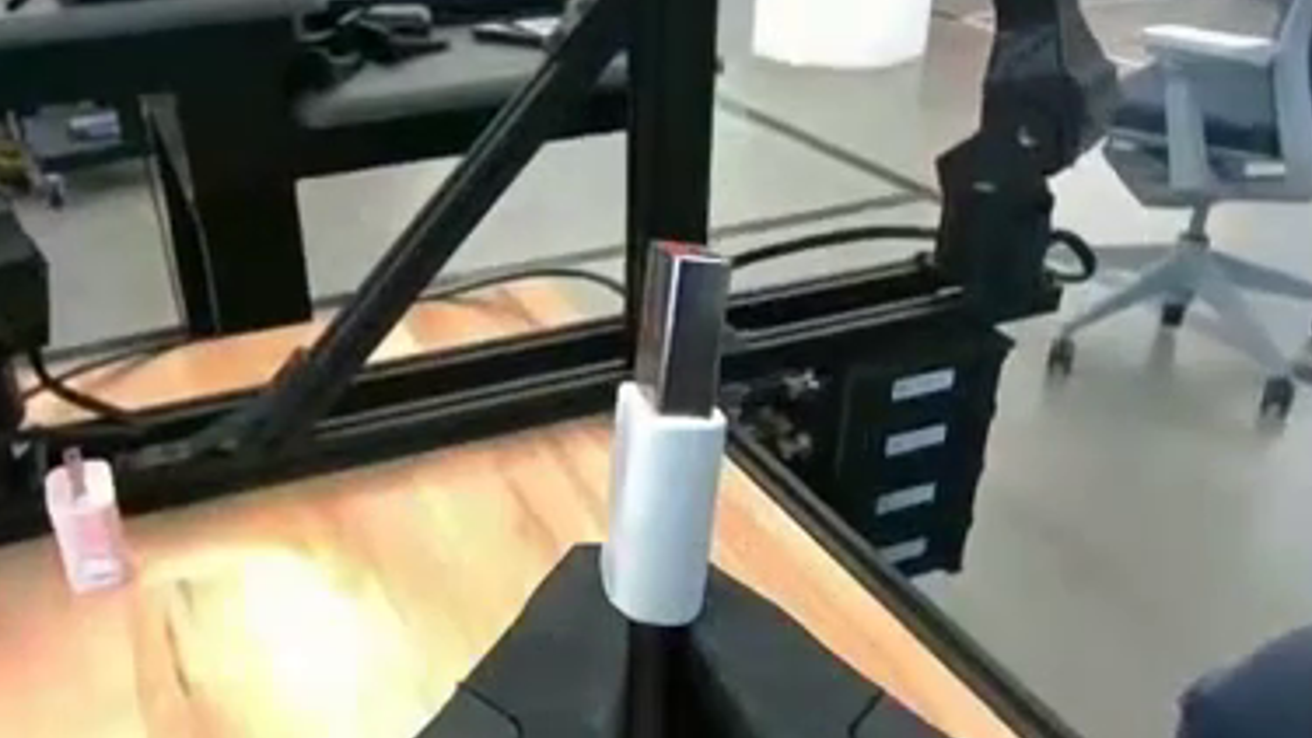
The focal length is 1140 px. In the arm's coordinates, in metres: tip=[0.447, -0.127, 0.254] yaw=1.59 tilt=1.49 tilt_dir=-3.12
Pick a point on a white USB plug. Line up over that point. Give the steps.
White USB plug: at (656, 473)
Spot straight below the gripper: below the picture
Gap right in the picture ≈ 0.001 m
Gap up in the picture ≈ -0.011 m (as if seen from straight overhead; perspective puts the point's pixel above the landing spot)
Picture right, in the arm's axes = (cos(yaw), sin(yaw)) = (cos(1.59), sin(1.59)) = (-0.019, 1.000)
Picture up, in the arm's axes = (-sin(yaw), cos(yaw)) = (-1.000, -0.019)
Move = gap right × picture right + gap up × picture up = 0.001 × (-0.019, 1.000) + (-0.011) × (-1.000, -0.019) = (0.011, 0.001) m
Target = tip + move = (0.447, -0.127) + (0.011, 0.001) = (0.458, -0.126) m
Length of the move = √(0.011² + 0.001²) = 0.011 m
Lined up to begin with (within 0.02 m)? 0.011 < 0.02, so yes
